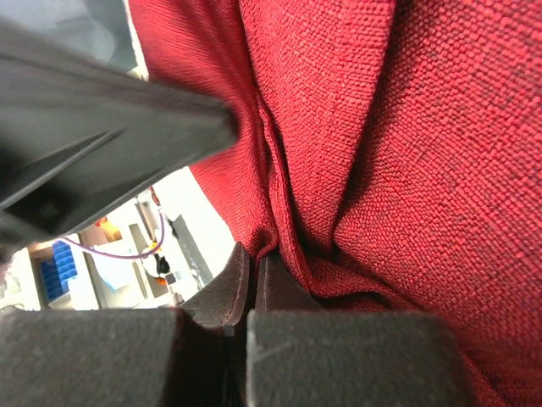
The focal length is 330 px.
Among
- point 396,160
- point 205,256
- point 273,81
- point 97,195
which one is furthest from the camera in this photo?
point 205,256

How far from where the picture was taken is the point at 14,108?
0.302ft

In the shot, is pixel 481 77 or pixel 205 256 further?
pixel 205 256

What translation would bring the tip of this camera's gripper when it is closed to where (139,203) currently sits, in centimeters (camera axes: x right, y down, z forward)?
(-33.2, -2.5, 68.7)

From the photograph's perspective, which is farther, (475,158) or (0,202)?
(0,202)

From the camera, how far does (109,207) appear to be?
0.12 metres

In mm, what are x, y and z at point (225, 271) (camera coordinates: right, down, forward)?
(-15, 21, 106)

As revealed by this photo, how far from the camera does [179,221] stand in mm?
446

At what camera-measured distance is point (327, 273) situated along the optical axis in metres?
0.10

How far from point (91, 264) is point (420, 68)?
2.38 meters

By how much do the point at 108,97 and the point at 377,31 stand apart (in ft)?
0.25

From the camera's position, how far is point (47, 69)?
9.5cm

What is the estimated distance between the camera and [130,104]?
98 millimetres

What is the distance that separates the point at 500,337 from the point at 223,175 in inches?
3.87

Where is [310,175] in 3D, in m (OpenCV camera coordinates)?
(0.010, -0.008, 0.093)

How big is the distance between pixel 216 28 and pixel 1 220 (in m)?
0.10

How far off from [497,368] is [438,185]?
4.2 cm

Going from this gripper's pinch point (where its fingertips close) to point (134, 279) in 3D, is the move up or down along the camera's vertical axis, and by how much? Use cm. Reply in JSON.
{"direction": "down", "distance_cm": 44.4}

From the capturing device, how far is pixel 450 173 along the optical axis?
0.218 ft

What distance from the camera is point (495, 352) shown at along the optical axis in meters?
0.07

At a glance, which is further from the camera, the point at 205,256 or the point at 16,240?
the point at 205,256

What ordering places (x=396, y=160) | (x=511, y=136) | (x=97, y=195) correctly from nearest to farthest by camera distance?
(x=511, y=136)
(x=396, y=160)
(x=97, y=195)

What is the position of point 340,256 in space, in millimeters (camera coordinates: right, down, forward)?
(21, 16, 103)

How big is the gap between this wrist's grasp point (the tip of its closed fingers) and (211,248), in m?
0.17

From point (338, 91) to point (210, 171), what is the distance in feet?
0.25

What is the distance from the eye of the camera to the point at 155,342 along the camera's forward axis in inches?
1.35

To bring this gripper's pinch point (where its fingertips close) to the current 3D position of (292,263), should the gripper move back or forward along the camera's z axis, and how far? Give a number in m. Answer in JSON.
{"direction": "back", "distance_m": 0.046}
